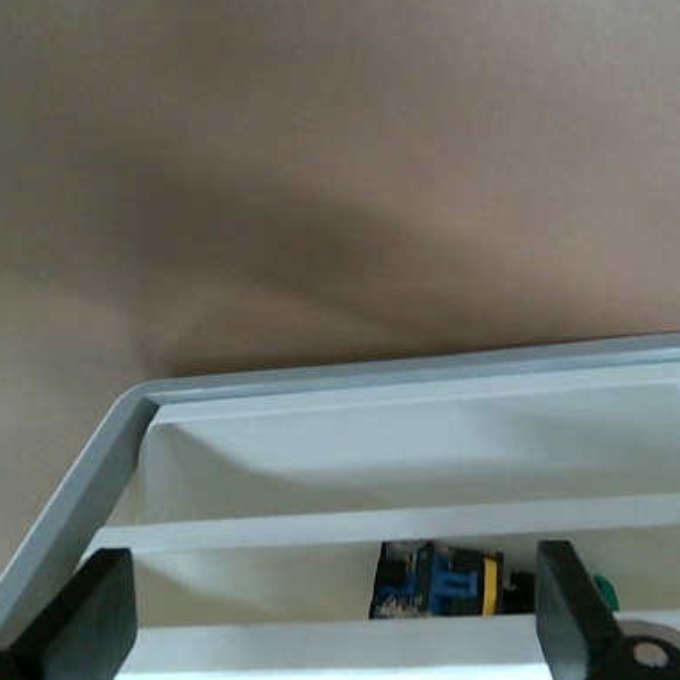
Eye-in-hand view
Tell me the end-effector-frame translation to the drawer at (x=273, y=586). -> 2.9cm left, 4.6cm down, 7.5cm forward
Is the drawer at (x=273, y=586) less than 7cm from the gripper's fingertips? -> no
